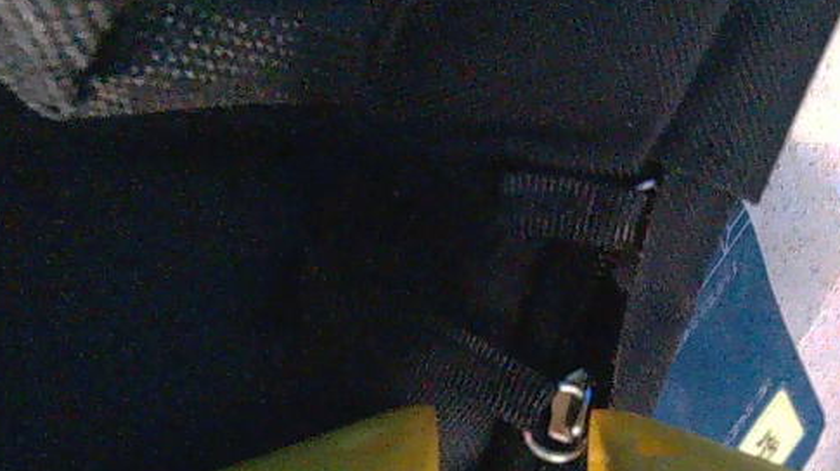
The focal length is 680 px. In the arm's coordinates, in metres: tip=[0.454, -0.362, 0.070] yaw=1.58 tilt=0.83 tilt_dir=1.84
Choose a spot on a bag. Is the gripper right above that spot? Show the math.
Bag: at (432, 187)
Going straight down, the gripper lands at: (452, 407)
Gap right in the picture: about 0.003 m
Gap up in the picture: about 0.033 m
Picture right, in the arm's axes = (cos(yaw), sin(yaw)) = (cos(1.58), sin(1.58)) = (-0.009, 1.000)
Picture up, in the arm's axes = (-sin(yaw), cos(yaw)) = (-1.000, -0.009)
Move = gap right * picture right + gap up * picture up = 0.003 * (-0.009, 1.000) + 0.033 * (-1.000, -0.009) = (-0.033, 0.003) m
Goal = tip + move = (0.454, -0.362) + (-0.033, 0.003) = (0.421, -0.359) m
Length of the move = sqrt((-0.033)^2 + 0.003^2) = 0.033 m
Lined up (within 0.02 m)? 0.033 >= 0.02, so no
